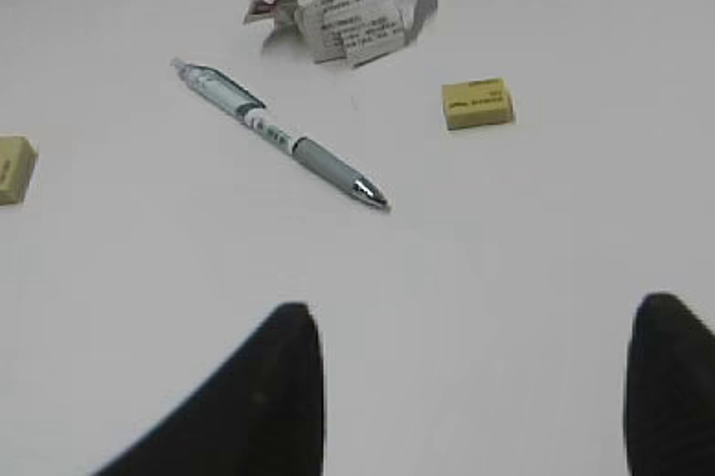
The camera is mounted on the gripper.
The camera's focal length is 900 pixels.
Question: To centre the eraser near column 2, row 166 in the photo, should the camera be panned left or right?
Answer: left

Question: Would turning the camera left swing it away from or toward the eraser?
Answer: toward

